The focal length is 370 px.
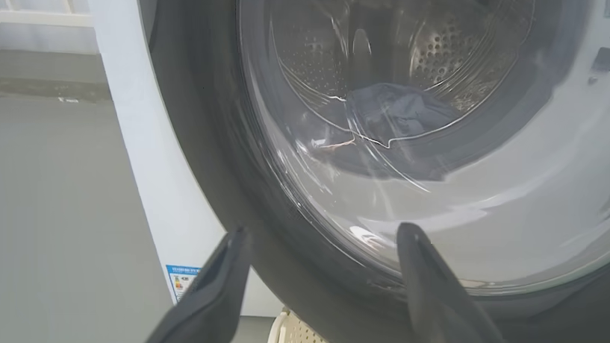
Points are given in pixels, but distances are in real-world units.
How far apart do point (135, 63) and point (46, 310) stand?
0.476 m

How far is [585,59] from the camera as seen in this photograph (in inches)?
12.86

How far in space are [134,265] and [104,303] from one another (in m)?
0.081

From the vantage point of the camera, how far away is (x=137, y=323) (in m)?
0.584

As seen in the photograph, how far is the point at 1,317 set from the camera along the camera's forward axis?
593 millimetres

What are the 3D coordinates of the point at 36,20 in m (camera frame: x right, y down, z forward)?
(-0.815, -0.459, 1.140)

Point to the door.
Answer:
(529,327)

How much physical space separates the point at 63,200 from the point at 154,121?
0.572 metres

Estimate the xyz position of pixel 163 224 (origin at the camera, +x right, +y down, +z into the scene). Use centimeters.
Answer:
(-17.8, 6.8, 47.8)

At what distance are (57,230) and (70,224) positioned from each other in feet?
0.081

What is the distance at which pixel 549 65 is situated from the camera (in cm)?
34.2

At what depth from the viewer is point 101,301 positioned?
0.618 m

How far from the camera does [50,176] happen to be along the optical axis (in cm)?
88.6

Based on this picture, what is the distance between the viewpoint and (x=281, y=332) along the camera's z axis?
44.5cm

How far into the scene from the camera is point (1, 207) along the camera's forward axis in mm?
795
